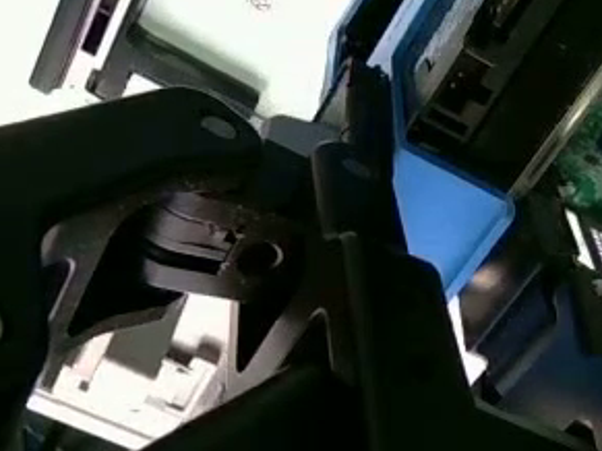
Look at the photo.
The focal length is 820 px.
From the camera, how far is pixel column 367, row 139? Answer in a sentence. Pixel column 367, row 139 has a depth from the camera of 12.6 cm.
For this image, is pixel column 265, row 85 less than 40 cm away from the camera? yes
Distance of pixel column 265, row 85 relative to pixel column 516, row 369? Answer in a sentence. The estimated distance from pixel column 265, row 85 to pixel column 516, row 369 is 21.6 cm.
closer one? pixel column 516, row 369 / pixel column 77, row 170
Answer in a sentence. The nearer to the camera, of pixel column 516, row 369 and pixel column 77, row 170, is pixel column 77, row 170.
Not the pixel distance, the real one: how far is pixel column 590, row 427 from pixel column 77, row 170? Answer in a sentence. The 3D distance between pixel column 590, row 427 and pixel column 77, row 170 comes to 6.7 cm.
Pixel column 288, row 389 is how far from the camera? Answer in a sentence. In this image, the depth of pixel column 288, row 389 is roughly 8.2 cm.
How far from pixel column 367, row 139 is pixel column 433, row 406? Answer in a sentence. Going straight from pixel column 433, row 406 to pixel column 367, row 139 covers 5.7 cm.
